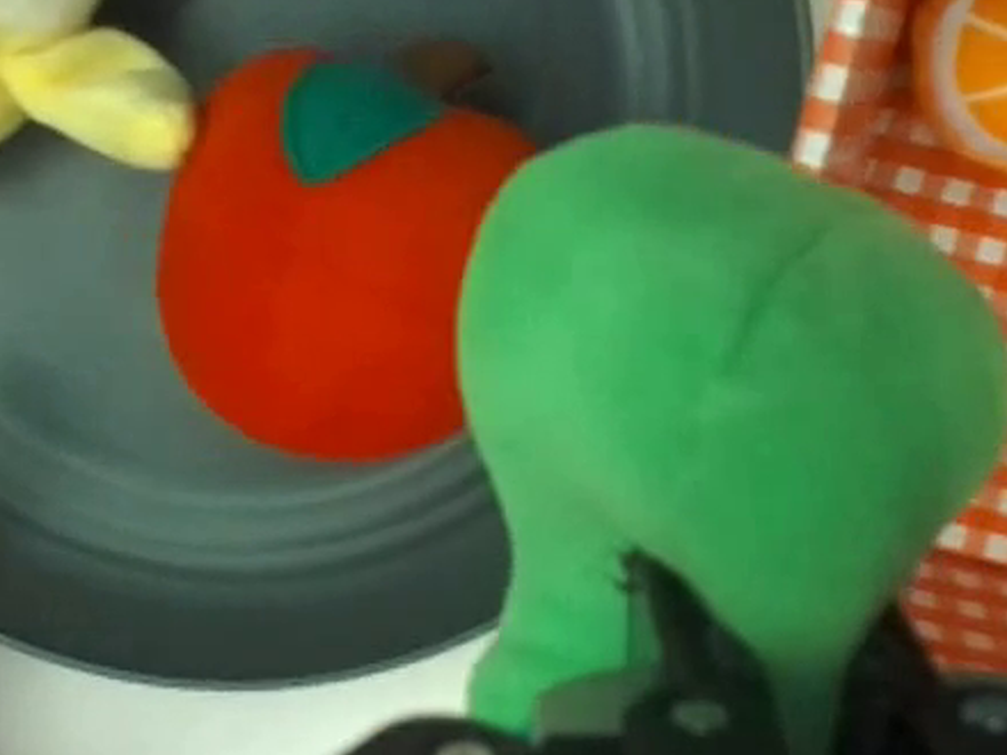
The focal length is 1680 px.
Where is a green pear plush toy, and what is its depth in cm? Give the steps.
Location: (735, 371)
Opposite edges: (466, 397), (953, 515)
Size in the image = √((953 − 466)² + (515 − 397)²) = 501 px
True size ≈ 4.8 cm
Distance = focal length × true size ÷ size in the image = 1680 × 4.8 ÷ 501 = 16.1 cm
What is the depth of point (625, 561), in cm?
16.5
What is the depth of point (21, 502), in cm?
40.0
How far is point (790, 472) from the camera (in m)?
0.149
